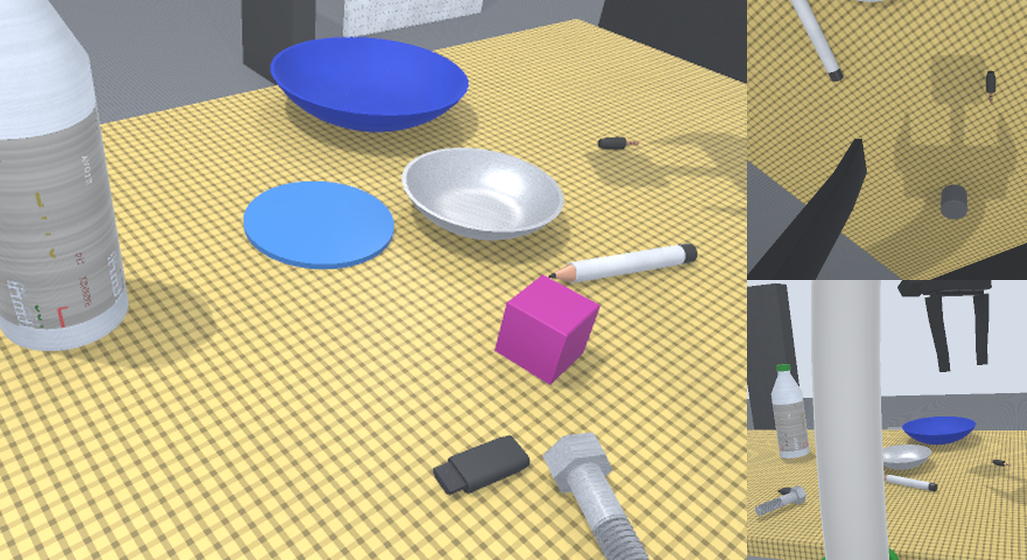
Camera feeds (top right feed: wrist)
less depth (point 940,33 vs the cylinder seen at 954,202): point 940,33
point 751,87 or the marker seen at 811,25 in front: marker seen at 811,25
spatial distance the marker seen at 811,25 to the cylinder seen at 954,202 (mm): 252
closer to camera (point 787,86 vs the plug seen at 990,84): plug seen at 990,84
the plug seen at 990,84–point 891,224 distance (mm): 263
Euclidean point 787,86–point 751,87 (mm): 40
point 891,224 z-depth (mm): 491
which farther point 818,67 vs point 1012,2: point 818,67
